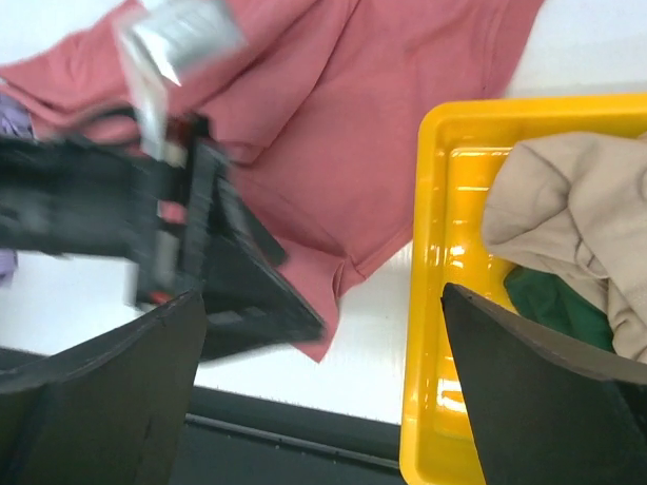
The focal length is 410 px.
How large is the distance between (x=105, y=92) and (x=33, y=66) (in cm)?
11.4

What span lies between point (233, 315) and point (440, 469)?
178 mm

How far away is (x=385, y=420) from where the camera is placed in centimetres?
32.1

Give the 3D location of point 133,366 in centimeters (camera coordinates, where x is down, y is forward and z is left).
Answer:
(2.9, 9.4, 4.4)

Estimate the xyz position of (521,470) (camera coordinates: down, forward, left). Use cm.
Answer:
(5.1, 9.0, -4.4)

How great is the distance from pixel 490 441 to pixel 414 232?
166 millimetres

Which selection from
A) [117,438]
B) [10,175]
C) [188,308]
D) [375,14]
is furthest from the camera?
[375,14]

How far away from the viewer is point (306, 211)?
345 mm

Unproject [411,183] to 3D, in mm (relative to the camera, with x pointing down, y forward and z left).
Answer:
(-45, 317, -68)

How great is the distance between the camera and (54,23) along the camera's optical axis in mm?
457

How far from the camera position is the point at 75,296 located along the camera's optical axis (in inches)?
17.34

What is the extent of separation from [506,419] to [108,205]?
17.5cm

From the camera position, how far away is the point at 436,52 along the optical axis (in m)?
0.314

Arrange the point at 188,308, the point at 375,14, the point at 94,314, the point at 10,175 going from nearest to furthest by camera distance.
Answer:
the point at 188,308
the point at 10,175
the point at 375,14
the point at 94,314

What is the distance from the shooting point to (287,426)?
35.1cm

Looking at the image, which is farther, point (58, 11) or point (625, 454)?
point (58, 11)

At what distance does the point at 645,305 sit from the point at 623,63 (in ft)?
0.559

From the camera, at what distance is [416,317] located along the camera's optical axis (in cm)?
26.1

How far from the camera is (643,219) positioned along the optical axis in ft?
0.704

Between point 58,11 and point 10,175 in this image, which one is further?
point 58,11

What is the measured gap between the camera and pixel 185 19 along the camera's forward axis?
17.5cm

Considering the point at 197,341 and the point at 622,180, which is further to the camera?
the point at 622,180

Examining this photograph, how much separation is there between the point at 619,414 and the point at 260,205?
322 mm
